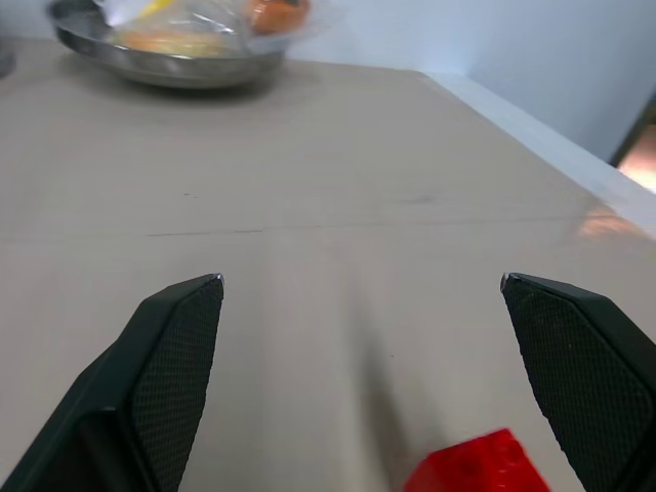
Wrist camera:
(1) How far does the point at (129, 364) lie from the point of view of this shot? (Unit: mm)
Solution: 61 mm
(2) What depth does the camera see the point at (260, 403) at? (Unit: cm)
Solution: 15.1 cm
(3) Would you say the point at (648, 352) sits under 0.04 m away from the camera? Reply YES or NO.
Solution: NO
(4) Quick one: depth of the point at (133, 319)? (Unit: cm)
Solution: 7.2 cm
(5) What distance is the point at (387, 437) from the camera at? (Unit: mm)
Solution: 149 mm
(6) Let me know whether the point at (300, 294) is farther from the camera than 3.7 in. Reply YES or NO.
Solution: YES
